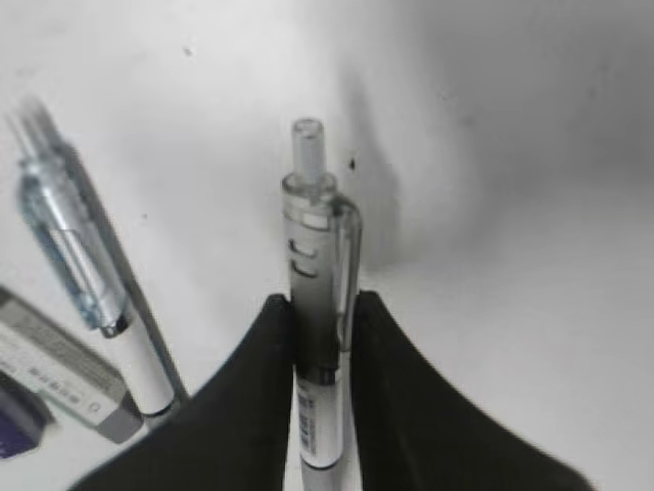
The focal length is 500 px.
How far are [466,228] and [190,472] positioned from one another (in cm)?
9.8

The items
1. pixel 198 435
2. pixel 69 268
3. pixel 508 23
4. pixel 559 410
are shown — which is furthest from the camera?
pixel 559 410

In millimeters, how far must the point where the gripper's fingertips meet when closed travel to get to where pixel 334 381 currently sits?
15

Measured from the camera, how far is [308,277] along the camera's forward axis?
11.0cm

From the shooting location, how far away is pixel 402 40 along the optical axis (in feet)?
0.371

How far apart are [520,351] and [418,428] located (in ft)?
0.318

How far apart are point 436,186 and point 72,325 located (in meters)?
0.116

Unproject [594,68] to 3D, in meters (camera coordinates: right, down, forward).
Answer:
(0.060, -0.036, 0.115)

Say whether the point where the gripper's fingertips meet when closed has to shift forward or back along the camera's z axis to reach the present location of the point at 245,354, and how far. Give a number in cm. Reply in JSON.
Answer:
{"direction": "back", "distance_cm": 3.2}

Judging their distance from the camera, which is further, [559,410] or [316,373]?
[559,410]

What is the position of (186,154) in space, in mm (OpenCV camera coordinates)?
(-36, -18, 128)

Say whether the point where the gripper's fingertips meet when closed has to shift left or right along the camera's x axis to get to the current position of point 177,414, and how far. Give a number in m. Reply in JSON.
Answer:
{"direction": "left", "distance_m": 0.020}

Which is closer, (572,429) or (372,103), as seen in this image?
(372,103)

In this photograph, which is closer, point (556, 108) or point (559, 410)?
point (556, 108)

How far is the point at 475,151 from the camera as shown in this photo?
0.410 feet

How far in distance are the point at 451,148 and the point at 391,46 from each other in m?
0.029

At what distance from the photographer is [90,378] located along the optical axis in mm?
154

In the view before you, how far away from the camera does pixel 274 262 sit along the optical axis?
141mm

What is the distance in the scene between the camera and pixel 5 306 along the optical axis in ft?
0.481

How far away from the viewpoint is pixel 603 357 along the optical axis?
152 millimetres

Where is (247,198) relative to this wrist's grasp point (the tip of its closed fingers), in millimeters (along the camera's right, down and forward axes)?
(-20, -33, 12)

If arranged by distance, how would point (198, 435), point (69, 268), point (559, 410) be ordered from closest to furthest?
1. point (198, 435)
2. point (69, 268)
3. point (559, 410)

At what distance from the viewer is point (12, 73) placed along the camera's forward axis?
11.9cm

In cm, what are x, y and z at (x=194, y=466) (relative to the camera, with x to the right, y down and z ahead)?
(-1.5, 2.8, 5.8)

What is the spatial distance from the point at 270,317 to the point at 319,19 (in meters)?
0.066

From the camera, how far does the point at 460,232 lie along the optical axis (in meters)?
0.135

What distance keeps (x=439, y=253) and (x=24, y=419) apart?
0.143 metres
